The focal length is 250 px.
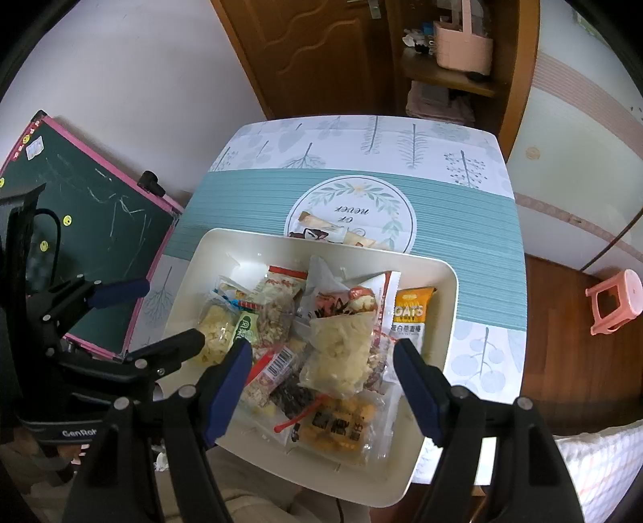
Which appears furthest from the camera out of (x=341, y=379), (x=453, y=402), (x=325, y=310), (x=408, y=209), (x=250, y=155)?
(x=250, y=155)

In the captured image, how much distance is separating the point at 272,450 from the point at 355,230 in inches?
12.37

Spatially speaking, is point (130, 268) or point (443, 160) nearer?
point (443, 160)

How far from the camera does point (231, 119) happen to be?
111.2cm

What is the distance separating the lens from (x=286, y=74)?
1036 millimetres

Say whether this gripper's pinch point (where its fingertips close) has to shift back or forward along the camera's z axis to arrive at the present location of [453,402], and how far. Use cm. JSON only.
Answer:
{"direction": "back", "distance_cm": 5.9}

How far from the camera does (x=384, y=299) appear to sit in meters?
0.266

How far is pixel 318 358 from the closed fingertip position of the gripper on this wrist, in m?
0.104

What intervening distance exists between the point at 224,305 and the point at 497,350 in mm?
366

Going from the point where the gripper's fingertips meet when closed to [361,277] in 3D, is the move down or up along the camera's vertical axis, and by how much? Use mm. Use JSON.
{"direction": "up", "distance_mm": 36}

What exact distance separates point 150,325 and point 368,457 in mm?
428

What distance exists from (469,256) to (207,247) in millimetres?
365

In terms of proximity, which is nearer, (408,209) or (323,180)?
(408,209)

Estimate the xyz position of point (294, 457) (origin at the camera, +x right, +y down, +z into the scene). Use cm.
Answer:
(-3.1, 20.0, 21.8)

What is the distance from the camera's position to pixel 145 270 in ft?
1.985

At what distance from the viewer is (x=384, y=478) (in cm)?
18.9

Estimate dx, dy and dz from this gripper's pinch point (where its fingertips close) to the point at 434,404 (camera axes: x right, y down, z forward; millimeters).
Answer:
(38, 8, -57)

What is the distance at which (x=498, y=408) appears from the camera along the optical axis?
0.218ft

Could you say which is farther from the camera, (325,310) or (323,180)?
(323,180)

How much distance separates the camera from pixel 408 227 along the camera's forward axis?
1.112 feet

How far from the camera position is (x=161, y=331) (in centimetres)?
36.9

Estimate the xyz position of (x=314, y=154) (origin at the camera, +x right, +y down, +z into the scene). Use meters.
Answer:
(-0.015, -0.246, 0.449)

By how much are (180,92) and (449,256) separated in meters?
1.242

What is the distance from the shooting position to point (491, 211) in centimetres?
31.7

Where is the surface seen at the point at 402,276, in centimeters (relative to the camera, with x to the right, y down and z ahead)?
(8.9, -0.1, 26.5)

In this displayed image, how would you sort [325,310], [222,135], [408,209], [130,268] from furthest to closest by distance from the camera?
[222,135], [130,268], [408,209], [325,310]

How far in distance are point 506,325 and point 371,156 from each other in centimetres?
36.5
